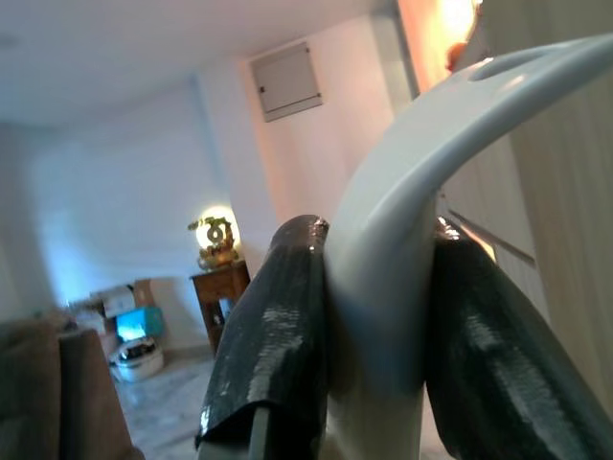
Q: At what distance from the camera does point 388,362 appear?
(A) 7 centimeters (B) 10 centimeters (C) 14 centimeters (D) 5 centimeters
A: (A)
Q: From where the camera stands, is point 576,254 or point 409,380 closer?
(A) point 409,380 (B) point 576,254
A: (A)
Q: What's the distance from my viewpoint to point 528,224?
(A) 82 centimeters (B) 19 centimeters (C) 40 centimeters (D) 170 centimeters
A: (A)
